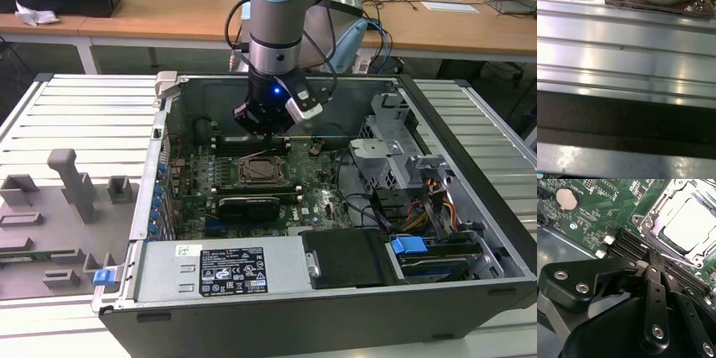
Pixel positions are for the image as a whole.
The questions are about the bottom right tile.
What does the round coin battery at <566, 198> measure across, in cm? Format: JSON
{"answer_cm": 2.3}
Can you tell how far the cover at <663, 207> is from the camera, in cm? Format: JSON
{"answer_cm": 14.1}
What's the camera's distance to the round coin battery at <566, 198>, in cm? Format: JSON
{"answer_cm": 14.1}
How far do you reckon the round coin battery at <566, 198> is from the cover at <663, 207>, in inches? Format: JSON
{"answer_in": 3.7}
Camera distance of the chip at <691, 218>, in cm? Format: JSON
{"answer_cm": 14.4}
